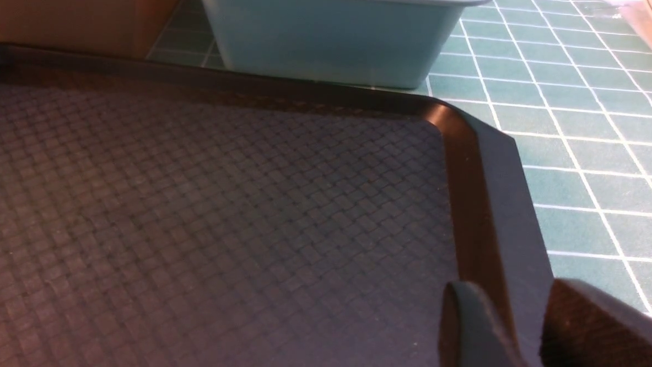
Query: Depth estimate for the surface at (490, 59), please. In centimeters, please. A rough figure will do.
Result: 46 centimeters.
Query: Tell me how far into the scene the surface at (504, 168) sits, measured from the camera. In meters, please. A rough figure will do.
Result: 0.30 meters.
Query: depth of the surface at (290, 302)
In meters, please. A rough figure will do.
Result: 0.25 meters.
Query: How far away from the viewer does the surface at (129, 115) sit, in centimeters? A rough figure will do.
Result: 35 centimeters.
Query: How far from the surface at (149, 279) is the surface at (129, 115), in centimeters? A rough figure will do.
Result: 15 centimeters.
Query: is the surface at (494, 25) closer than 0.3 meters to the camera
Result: No.
